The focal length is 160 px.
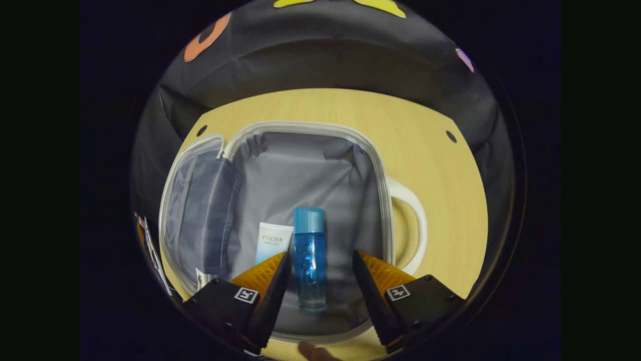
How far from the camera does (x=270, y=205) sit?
0.22 m

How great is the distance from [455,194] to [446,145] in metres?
0.14

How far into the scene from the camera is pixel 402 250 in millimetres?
192

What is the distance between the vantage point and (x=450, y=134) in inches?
11.72

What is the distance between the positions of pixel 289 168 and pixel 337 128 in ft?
0.34

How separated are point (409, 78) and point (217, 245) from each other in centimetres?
61.1

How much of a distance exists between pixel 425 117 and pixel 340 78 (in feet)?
0.88

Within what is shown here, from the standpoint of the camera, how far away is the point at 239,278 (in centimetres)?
8.1

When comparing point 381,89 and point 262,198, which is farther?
point 381,89

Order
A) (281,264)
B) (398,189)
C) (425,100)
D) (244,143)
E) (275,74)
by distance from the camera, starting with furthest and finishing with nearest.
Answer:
(425,100) > (275,74) > (244,143) > (398,189) > (281,264)

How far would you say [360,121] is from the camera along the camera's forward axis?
0.30m

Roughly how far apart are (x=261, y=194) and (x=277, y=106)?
26.1 cm

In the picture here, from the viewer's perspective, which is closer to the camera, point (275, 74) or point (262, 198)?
point (262, 198)

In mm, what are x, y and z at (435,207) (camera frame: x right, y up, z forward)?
(197, -49, 217)

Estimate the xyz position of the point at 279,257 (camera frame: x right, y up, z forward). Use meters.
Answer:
(-0.041, -0.083, 0.133)

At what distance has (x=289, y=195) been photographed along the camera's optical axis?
227mm

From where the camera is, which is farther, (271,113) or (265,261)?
(271,113)

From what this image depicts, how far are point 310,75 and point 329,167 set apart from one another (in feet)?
1.13

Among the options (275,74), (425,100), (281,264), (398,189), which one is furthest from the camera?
(425,100)

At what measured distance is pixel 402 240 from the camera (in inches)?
7.83

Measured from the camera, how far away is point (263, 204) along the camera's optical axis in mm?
220

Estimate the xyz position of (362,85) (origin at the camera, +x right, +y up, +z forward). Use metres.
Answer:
(0.122, 0.330, 0.372)

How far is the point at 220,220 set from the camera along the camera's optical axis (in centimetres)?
16.6
